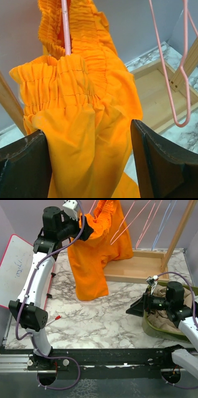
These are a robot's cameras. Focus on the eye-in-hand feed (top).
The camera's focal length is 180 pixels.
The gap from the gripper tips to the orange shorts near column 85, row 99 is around 2.7 centimetres.
